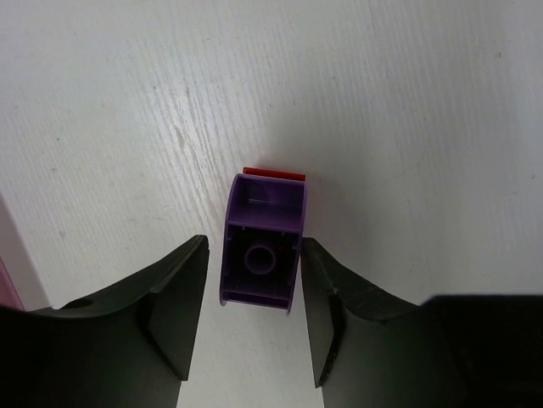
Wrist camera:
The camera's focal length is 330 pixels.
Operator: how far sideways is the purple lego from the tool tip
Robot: Right: 0.4 centimeters.
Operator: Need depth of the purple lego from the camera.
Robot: 14.3 centimeters.
